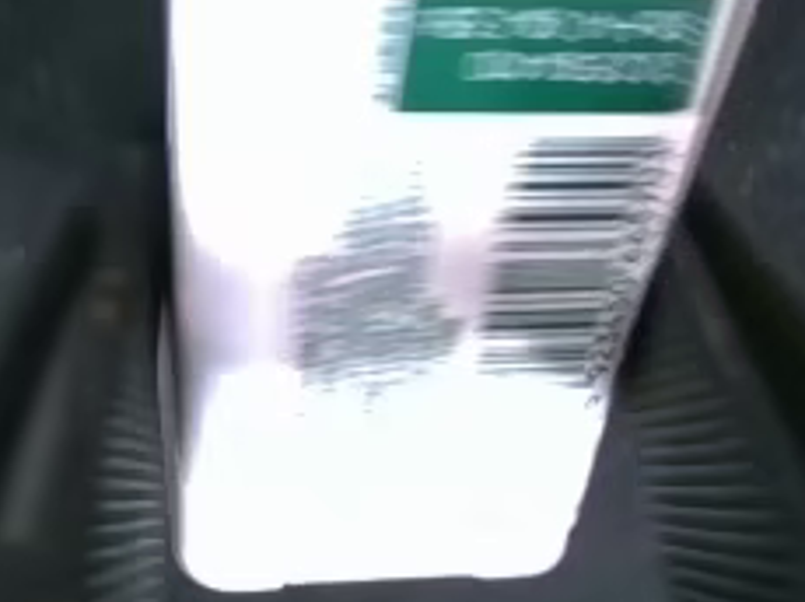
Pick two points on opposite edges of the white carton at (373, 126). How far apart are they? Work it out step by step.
True span ~ 4.0 cm
Endpoints: (173, 126), (701, 126)
Span in pixels = 701 - 173 = 528 px
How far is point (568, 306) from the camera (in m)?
0.096
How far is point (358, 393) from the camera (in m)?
0.099
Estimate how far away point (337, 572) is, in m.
0.112
